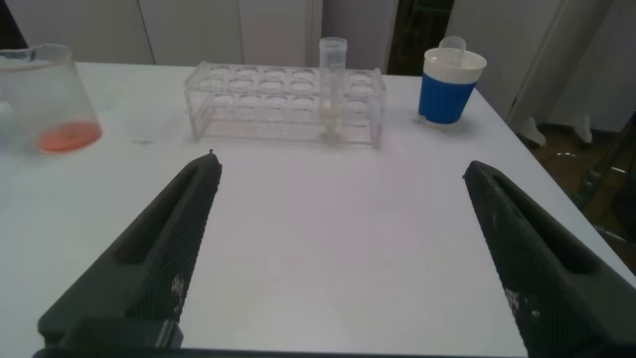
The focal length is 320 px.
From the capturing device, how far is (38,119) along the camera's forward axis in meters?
0.361

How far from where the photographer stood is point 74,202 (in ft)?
1.065

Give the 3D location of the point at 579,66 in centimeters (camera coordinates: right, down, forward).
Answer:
(136.3, -60.1, 164.5)

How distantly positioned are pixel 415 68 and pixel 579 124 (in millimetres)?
1182

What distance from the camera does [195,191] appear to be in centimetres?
10.0

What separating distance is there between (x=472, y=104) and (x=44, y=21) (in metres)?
1.447

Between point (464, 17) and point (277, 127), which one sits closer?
point (277, 127)

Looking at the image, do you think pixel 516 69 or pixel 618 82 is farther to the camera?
pixel 618 82

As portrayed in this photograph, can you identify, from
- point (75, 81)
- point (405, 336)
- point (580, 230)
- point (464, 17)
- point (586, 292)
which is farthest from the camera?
point (464, 17)

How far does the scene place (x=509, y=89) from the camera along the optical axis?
4.976ft

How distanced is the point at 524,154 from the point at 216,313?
1.340ft

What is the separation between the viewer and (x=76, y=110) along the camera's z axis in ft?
1.237

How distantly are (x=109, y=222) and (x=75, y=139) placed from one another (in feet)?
0.510

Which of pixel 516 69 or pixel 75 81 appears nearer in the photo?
pixel 75 81

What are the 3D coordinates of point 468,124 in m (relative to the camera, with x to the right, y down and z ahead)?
(0.223, -0.084, 0.468)

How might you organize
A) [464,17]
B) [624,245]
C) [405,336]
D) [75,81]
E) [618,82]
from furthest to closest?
[618,82], [464,17], [624,245], [75,81], [405,336]

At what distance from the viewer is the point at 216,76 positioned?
1.357 ft

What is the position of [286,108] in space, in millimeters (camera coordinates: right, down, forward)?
(-34, -87, 382)

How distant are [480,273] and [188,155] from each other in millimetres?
337

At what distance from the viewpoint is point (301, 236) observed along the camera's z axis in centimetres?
30.0

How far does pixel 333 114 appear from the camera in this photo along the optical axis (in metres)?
0.387

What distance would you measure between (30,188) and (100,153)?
78mm

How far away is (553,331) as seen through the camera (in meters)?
0.073
